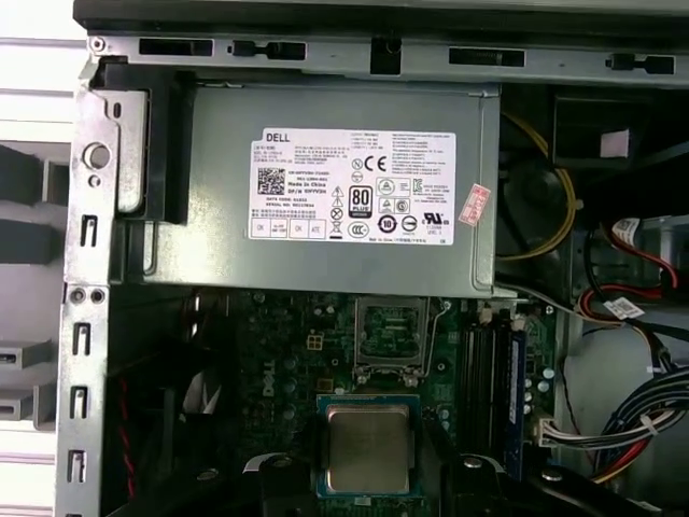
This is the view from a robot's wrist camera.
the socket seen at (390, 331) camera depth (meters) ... 0.302
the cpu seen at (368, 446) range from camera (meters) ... 0.152
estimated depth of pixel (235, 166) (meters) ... 0.161
